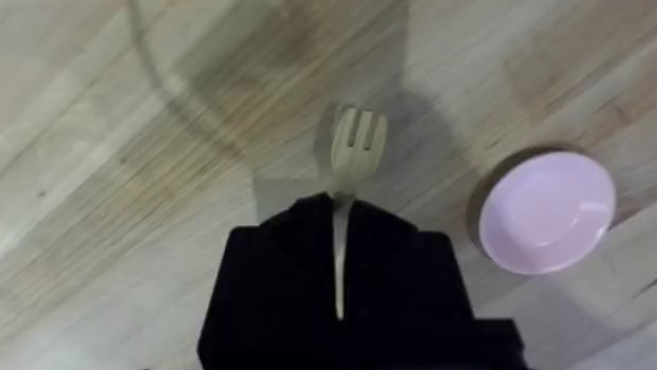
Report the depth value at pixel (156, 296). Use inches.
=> about 9.9 in
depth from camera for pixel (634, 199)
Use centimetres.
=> about 23.2 cm
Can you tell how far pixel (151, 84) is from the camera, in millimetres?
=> about 200 mm
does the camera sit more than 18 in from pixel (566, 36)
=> no
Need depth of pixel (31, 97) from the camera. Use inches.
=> about 7.9 in
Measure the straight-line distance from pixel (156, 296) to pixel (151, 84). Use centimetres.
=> about 13.6 cm
